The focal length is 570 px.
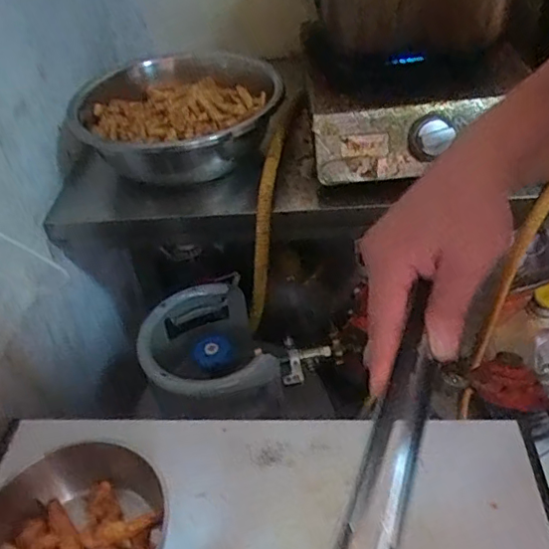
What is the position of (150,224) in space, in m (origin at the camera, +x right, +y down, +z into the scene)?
(-0.165, -0.067, 0.764)

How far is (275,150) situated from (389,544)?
0.579m

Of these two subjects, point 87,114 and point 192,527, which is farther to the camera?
point 87,114

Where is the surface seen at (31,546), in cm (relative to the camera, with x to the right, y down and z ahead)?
(-20.6, 23.0, 48.6)

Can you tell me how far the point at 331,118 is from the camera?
2.352 ft

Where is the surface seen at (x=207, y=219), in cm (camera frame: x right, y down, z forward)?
(-8.8, -7.2, 75.0)

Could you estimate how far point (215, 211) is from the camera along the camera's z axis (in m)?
0.766

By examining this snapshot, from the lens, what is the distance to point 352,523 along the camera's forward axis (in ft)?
1.095

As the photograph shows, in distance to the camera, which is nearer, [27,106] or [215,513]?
[215,513]

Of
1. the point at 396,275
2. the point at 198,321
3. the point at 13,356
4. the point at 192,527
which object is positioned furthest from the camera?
the point at 198,321

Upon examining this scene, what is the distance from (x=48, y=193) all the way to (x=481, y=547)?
26.19 inches

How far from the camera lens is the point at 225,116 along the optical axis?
791 millimetres

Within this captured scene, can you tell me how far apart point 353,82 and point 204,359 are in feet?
1.327

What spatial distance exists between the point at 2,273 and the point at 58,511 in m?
0.285

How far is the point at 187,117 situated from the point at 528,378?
546 mm

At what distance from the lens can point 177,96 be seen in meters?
0.831

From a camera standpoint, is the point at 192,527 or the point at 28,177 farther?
the point at 28,177

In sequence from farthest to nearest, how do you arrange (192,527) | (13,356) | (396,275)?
(13,356)
(192,527)
(396,275)

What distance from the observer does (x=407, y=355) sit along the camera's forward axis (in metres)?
0.350

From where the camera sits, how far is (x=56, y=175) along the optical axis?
2.706ft

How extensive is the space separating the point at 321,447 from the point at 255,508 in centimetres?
8.6

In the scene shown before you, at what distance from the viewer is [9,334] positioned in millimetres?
672

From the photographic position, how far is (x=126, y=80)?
856 mm
